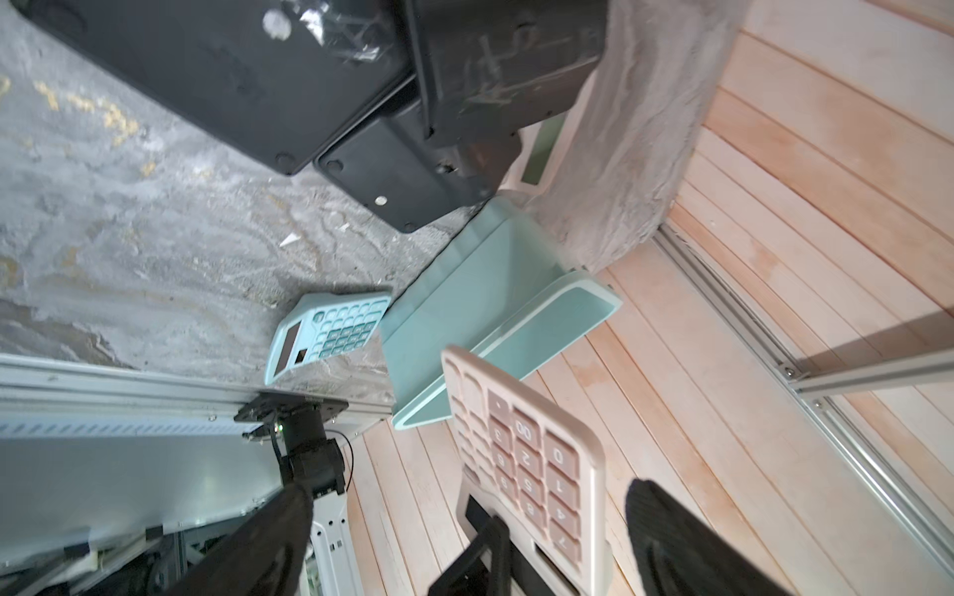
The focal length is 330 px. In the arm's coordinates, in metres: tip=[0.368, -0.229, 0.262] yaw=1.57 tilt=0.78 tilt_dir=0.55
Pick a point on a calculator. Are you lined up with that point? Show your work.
Calculator: pixel (329, 324)
Where the gripper would land if lowered straight down: (284, 66)
Offset right in the image ≈ -0.073 m, ignoring height (the point only appears right of the landing spot because of the viewpoint)
Offset up in the image ≈ -0.256 m
Image right, in the arm's axes = (cos(yaw), sin(yaw)) = (cos(1.57), sin(1.57)) = (0.001, 1.000)
Image up, in the arm's axes = (-sin(yaw), cos(yaw)) = (-1.000, 0.001)
Move = offset right × image right + offset up × image up = -0.073 × (0.001, 1.000) + (-0.256) × (-1.000, 0.001) = (0.256, -0.073) m
Target = tip + move = (0.368, -0.229) + (0.256, -0.073) = (0.624, -0.302) m
Distance to move = √(0.256² + (-0.073)²) = 0.266 m
Lined up (within 0.02 m)? 0.266 ≥ 0.02, so no
